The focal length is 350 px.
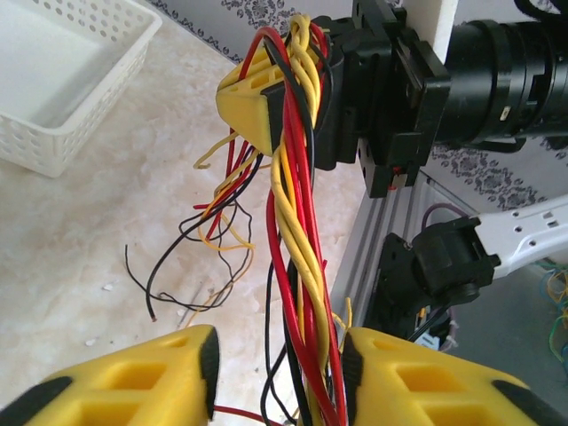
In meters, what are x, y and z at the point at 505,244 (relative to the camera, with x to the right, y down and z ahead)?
(0.236, 0.030, 0.359)

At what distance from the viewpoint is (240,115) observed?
0.174m

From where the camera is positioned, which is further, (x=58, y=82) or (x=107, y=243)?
(x=58, y=82)

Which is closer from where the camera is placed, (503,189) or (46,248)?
(46,248)

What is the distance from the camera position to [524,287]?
0.643 metres

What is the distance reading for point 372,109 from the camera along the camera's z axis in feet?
0.541

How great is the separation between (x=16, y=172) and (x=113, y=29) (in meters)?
0.245

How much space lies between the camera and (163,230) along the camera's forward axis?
38.8 centimetres

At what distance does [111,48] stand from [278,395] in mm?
498

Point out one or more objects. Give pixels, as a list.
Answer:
- cables (297, 240)

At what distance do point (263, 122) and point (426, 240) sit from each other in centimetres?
30.0

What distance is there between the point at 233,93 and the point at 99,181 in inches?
10.93

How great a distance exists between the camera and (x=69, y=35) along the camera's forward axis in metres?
0.473

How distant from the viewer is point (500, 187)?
2.156 feet

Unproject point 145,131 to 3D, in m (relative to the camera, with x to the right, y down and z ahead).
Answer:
(-0.170, -0.109, 0.449)

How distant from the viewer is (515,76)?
154mm

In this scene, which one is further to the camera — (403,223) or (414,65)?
(403,223)

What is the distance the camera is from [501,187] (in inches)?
25.84
